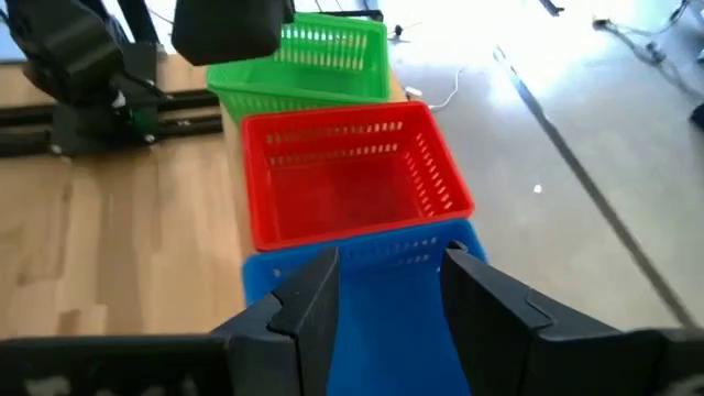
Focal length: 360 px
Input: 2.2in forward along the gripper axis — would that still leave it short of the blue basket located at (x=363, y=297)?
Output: yes
